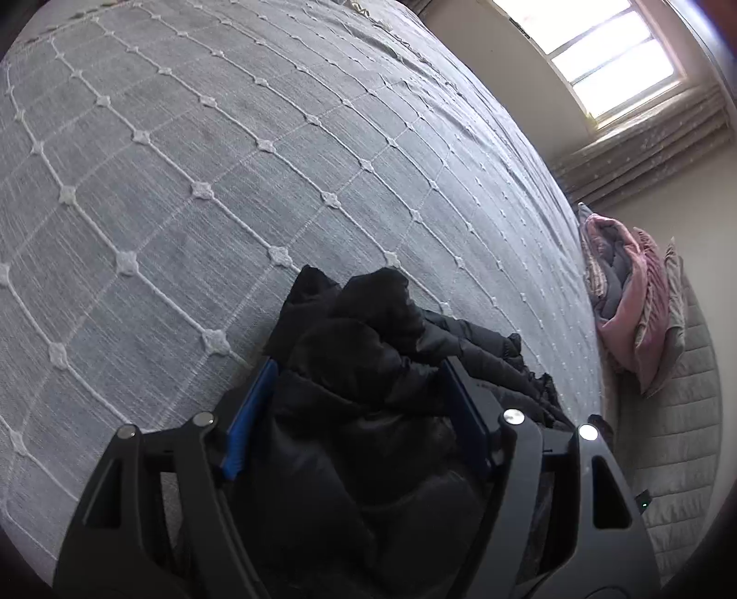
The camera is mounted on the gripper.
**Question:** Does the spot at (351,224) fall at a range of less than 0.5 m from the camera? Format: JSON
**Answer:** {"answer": true}

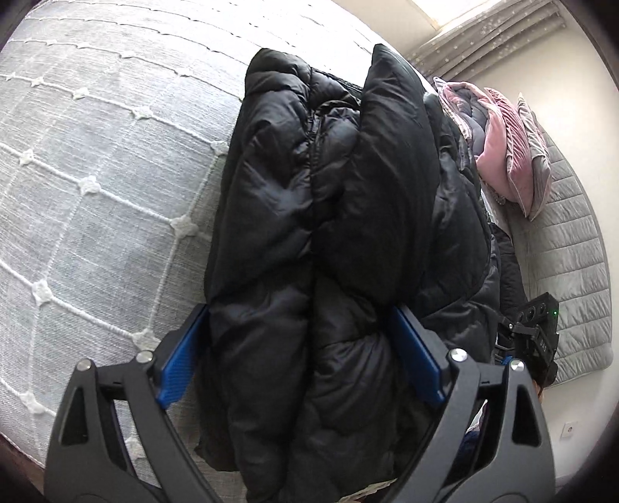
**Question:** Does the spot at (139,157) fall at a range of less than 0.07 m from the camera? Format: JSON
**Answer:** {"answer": false}

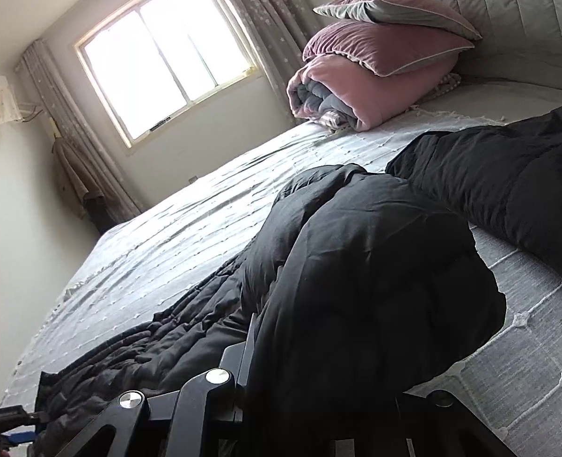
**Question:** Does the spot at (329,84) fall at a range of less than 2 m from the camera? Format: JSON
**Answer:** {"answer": true}

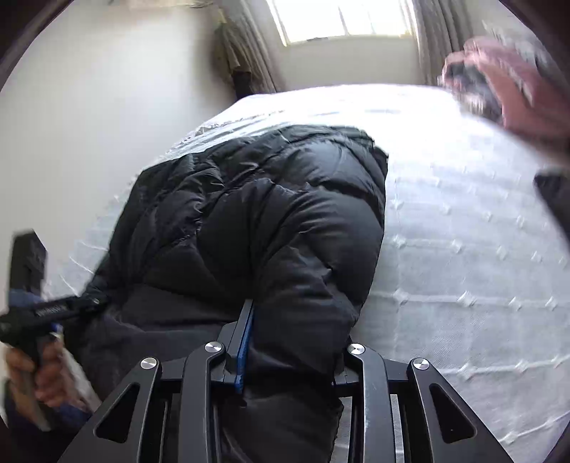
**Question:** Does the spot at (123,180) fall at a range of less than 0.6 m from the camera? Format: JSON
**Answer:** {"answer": false}

